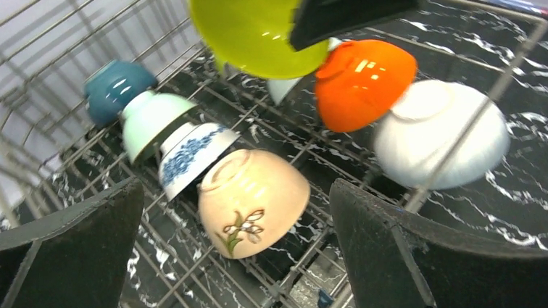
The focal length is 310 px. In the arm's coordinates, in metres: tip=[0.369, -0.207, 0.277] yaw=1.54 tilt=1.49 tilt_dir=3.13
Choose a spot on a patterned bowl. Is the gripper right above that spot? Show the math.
Patterned bowl: pixel (196, 143)
Where the gripper would land: (277, 290)
Error right in the picture ≈ -0.070 m
Error up in the picture ≈ 0.128 m
Picture right, in the arm's axes = (cos(yaw), sin(yaw)) = (cos(1.54), sin(1.54)) = (0.031, 1.000)
Picture up, in the arm's axes = (-sin(yaw), cos(yaw)) = (-1.000, 0.031)
Move = error right * picture right + error up * picture up = -0.070 * (0.031, 1.000) + 0.128 * (-1.000, 0.031) = (-0.130, -0.066) m
Target = tip + move = (0.369, -0.207) + (-0.130, -0.066) = (0.239, -0.273) m
Distance to move = sqrt((-0.130)^2 + (-0.066)^2) = 0.146 m
Lined up (within 0.02 m)? 0.146 >= 0.02, so no
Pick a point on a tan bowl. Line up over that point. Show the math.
Tan bowl: pixel (254, 188)
Where the gripper would land: (277, 290)
Error right in the picture ≈ -0.006 m
Error up in the picture ≈ 0.058 m
Picture right, in the arm's axes = (cos(yaw), sin(yaw)) = (cos(1.54), sin(1.54)) = (0.031, 1.000)
Picture up, in the arm's axes = (-sin(yaw), cos(yaw)) = (-1.000, 0.031)
Move = error right * picture right + error up * picture up = -0.006 * (0.031, 1.000) + 0.058 * (-1.000, 0.031) = (-0.058, -0.004) m
Target = tip + move = (0.369, -0.207) + (-0.058, -0.004) = (0.311, -0.211) m
Distance to move = sqrt((-0.058)^2 + (-0.004)^2) = 0.058 m
Lined up before moving (within 0.02 m)? 0.058 >= 0.02, so no
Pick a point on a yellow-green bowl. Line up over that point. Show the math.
Yellow-green bowl: pixel (243, 0)
Where the gripper would land: (277, 290)
Error right in the picture ≈ 0.002 m
Error up in the picture ≈ 0.183 m
Picture right, in the arm's axes = (cos(yaw), sin(yaw)) = (cos(1.54), sin(1.54)) = (0.031, 1.000)
Picture up, in the arm's axes = (-sin(yaw), cos(yaw)) = (-1.000, 0.031)
Move = error right * picture right + error up * picture up = 0.002 * (0.031, 1.000) + 0.183 * (-1.000, 0.031) = (-0.183, 0.008) m
Target = tip + move = (0.369, -0.207) + (-0.183, 0.008) = (0.186, -0.199) m
Distance to move = sqrt((-0.183)^2 + 0.008^2) = 0.183 m
Lined up before moving (within 0.02 m)? 0.183 >= 0.02, so no
